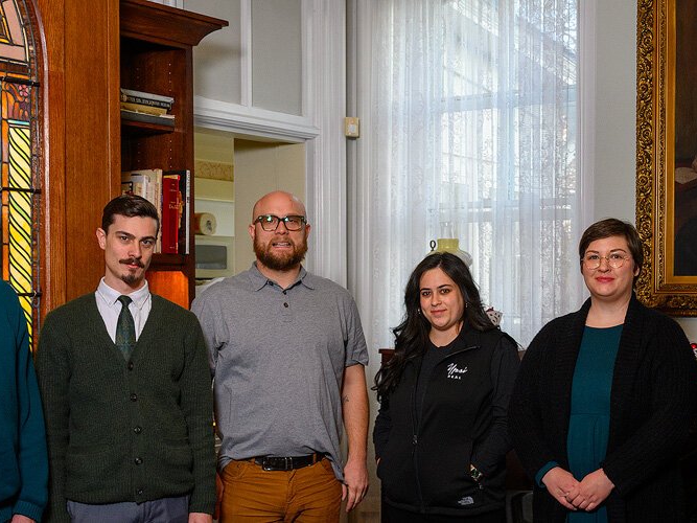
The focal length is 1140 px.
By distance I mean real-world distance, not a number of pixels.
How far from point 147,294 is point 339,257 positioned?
2.92 meters

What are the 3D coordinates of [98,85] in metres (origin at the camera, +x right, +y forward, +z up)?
(-0.80, 3.73, 0.57)

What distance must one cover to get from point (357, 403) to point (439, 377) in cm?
43

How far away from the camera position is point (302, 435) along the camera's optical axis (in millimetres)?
3188

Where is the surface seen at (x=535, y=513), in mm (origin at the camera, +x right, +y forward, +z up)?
(501, 3018, -673)

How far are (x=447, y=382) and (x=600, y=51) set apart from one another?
2.59 metres

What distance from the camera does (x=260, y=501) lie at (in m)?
3.18

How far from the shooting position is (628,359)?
2860 mm

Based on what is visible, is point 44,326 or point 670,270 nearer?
point 44,326

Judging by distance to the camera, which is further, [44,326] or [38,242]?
[38,242]

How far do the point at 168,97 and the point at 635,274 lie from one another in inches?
84.2

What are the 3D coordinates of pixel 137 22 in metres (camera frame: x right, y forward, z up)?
(-0.76, 4.19, 0.86)

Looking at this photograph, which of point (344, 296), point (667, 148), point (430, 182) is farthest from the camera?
point (430, 182)

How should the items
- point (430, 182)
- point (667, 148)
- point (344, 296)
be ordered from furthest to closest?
1. point (430, 182)
2. point (667, 148)
3. point (344, 296)

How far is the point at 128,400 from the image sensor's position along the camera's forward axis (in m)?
2.85

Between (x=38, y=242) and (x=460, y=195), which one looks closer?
(x=38, y=242)

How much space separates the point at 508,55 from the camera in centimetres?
547

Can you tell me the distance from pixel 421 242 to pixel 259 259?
2.55m

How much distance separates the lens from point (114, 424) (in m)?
2.83

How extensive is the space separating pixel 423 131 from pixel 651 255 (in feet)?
4.69

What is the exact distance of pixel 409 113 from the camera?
19.0ft

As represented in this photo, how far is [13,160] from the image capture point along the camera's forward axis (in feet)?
11.6

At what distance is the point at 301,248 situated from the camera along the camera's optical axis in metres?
3.30
